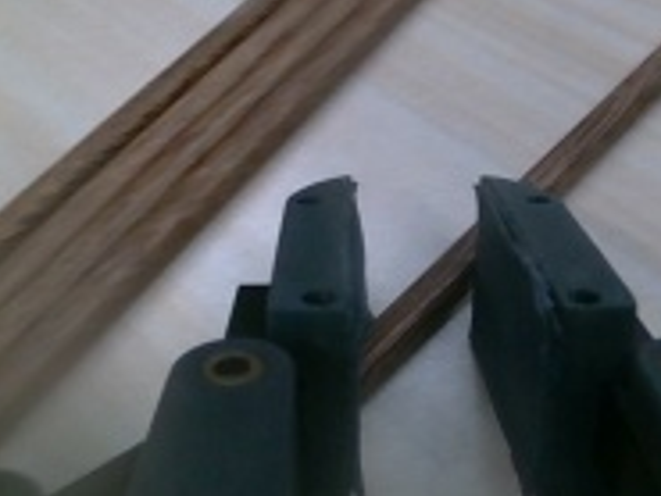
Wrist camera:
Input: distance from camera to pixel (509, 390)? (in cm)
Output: 8.3cm
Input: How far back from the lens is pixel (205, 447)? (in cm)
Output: 6.0cm
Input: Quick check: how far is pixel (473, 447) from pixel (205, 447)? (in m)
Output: 0.056m
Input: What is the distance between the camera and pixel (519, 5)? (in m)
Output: 0.137m
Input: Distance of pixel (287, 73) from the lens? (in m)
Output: 0.132m
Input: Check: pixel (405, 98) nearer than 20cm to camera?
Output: Yes
